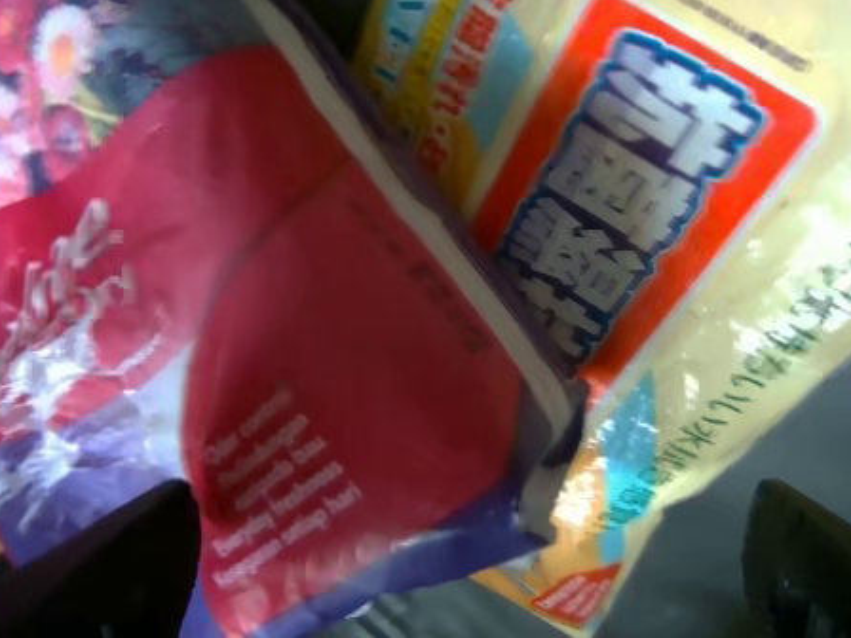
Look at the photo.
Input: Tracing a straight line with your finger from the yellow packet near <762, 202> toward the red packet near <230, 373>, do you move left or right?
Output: left
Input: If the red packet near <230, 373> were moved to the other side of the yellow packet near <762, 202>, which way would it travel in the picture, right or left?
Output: right
